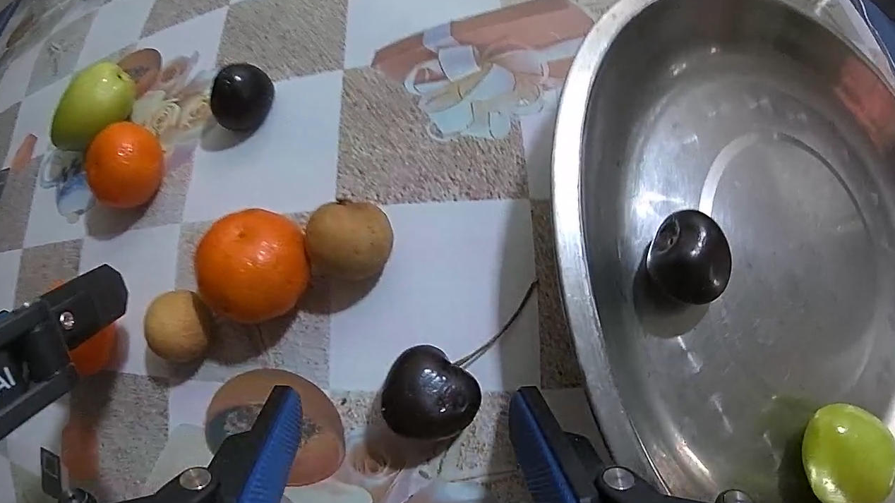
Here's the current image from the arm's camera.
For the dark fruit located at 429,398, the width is 0.027 m.
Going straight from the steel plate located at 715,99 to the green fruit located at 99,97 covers 0.273 m.
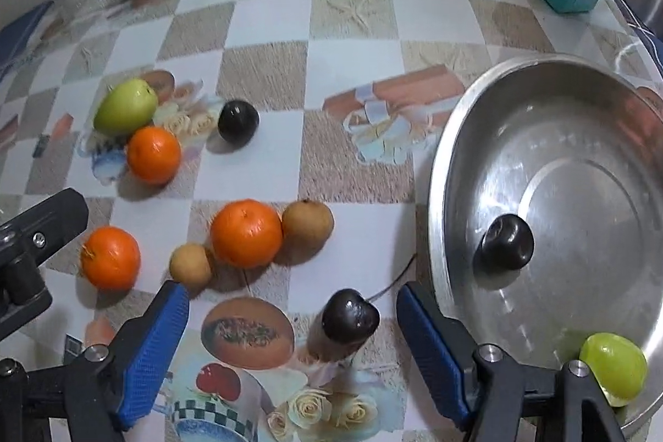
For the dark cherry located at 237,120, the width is 0.024 m.
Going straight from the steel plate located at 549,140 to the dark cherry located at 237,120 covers 0.203 m.
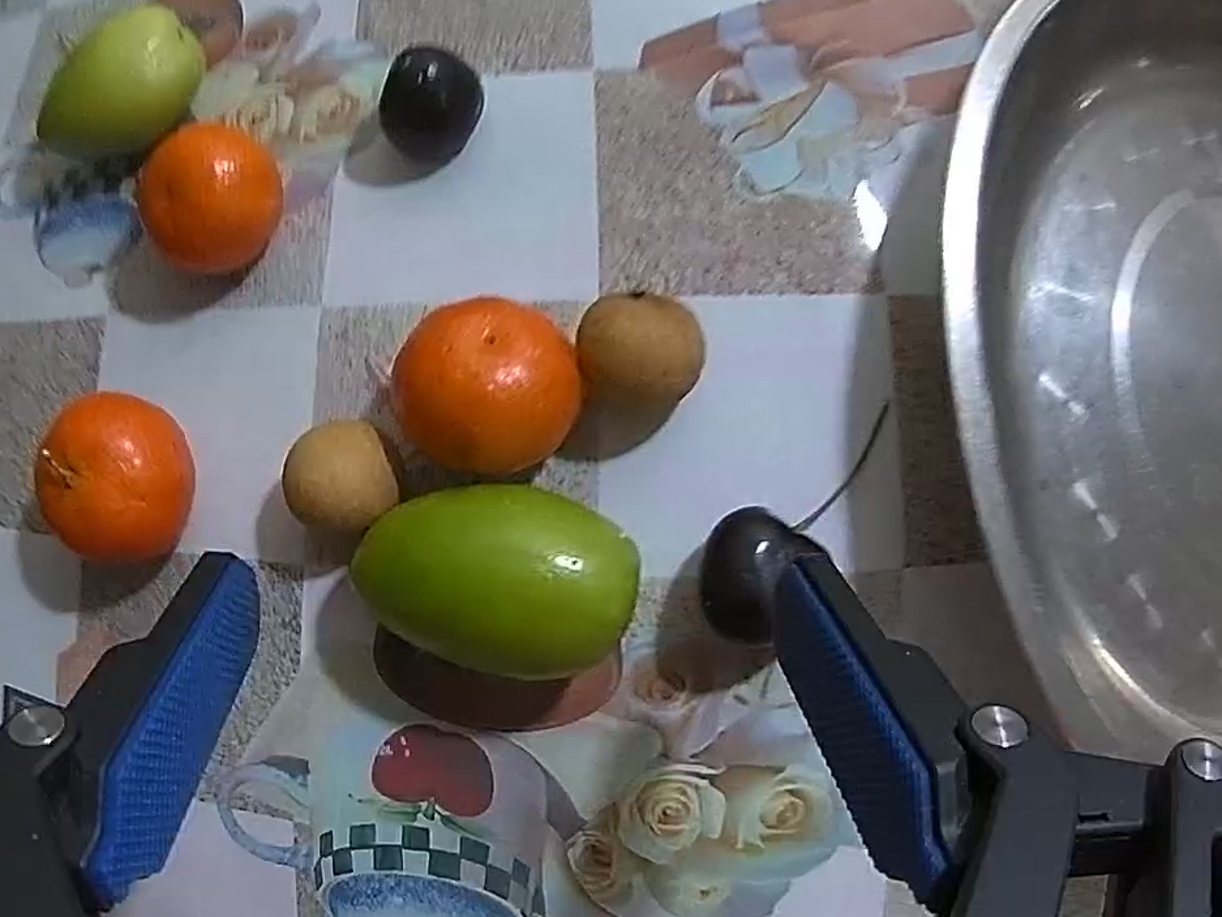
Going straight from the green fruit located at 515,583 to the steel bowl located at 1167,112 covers 0.220 m.
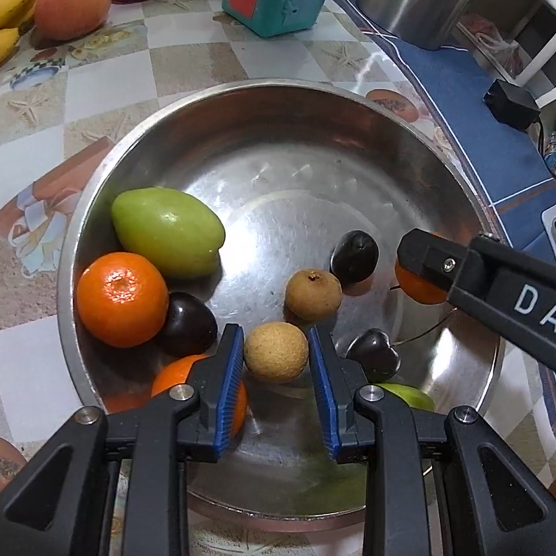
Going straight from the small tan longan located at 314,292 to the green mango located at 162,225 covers 0.073 m.
